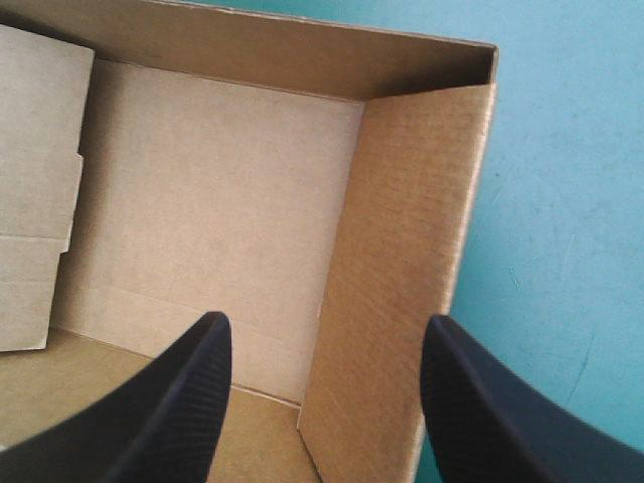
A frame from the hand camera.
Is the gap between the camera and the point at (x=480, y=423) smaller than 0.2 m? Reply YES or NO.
YES
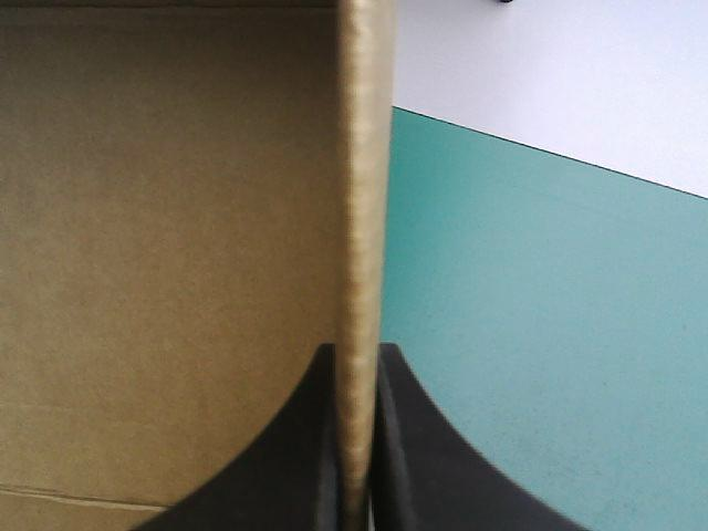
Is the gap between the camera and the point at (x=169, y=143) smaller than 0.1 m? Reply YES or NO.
NO
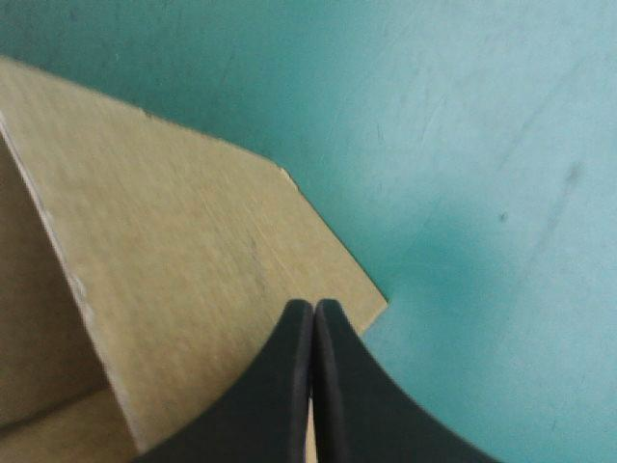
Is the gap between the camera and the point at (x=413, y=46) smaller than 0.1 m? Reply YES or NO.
NO
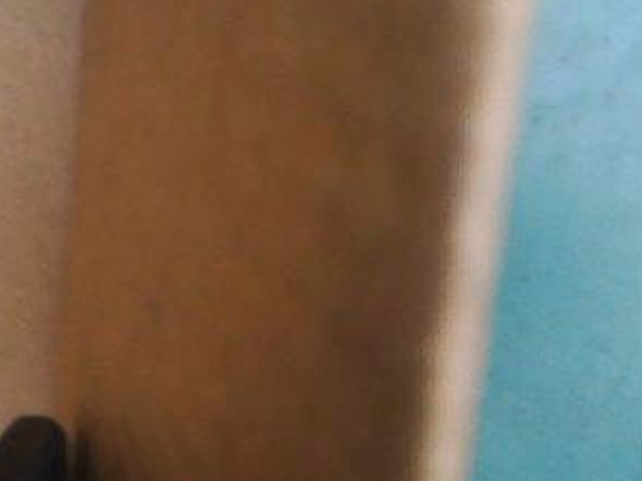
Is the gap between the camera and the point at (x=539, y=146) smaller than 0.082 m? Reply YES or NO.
NO
